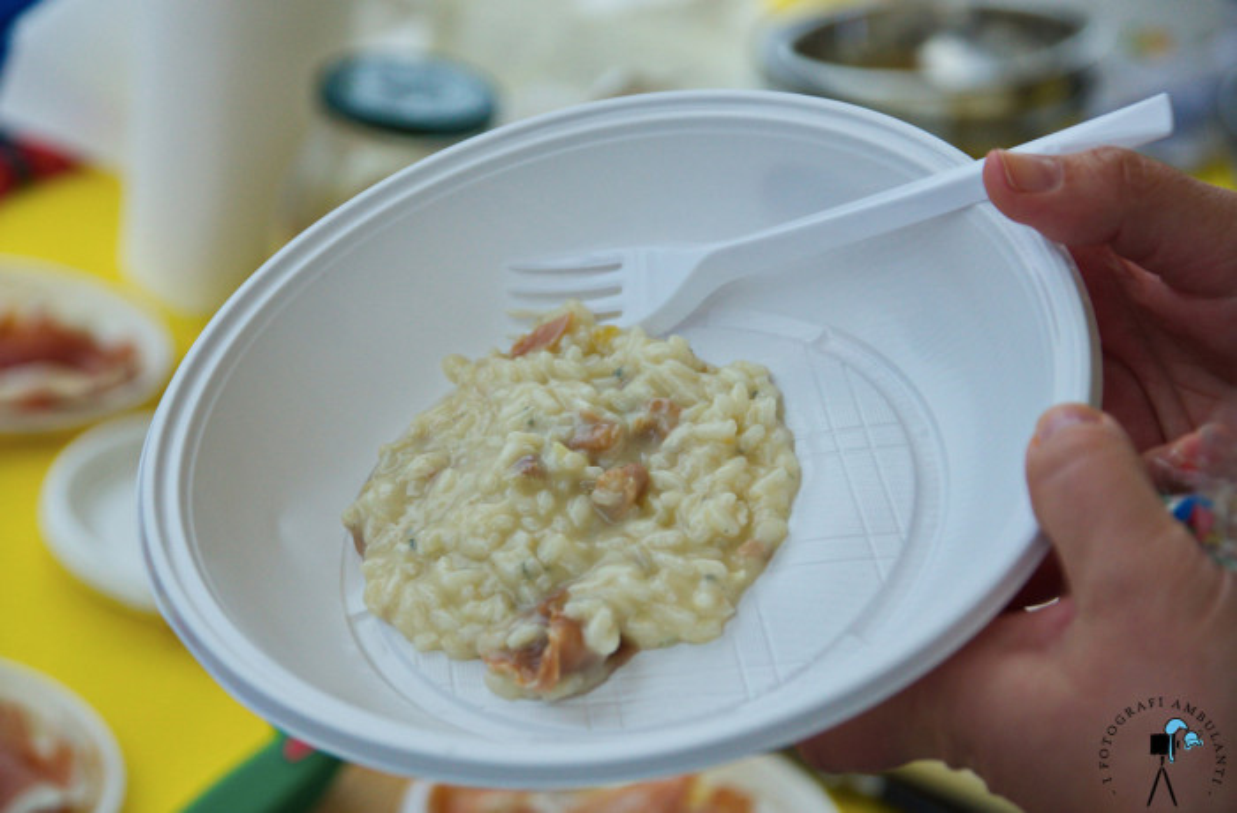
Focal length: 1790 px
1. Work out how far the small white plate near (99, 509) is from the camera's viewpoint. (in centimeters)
62.2 cm
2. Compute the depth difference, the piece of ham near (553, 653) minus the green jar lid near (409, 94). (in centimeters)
-30.1 cm
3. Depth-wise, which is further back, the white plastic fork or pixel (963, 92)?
Pixel (963, 92)
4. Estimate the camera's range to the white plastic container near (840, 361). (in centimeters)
44.1 cm
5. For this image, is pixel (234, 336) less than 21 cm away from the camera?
No
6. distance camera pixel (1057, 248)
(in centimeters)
39.9 cm
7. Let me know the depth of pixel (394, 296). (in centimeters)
44.8 cm
